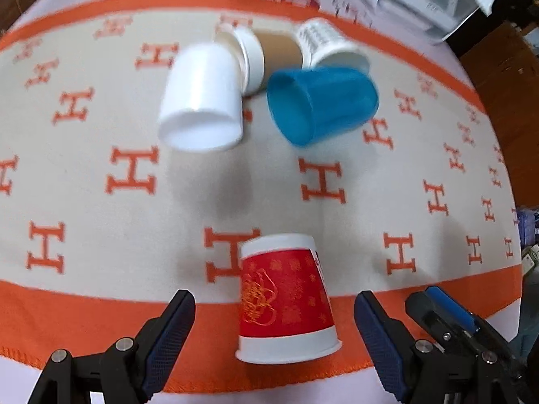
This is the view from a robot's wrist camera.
Sliding the red paper cup at 284,300 over to the printed white cup at 325,41 would move it in the image in this vertical direction: up.
In this shot, the vertical image direction of the blue plastic cup at 322,103 with respect to the printed white cup at 325,41 is down.
the on-screen vertical direction for getting the red paper cup at 284,300 to the brown-sleeved cup at 268,51 is up
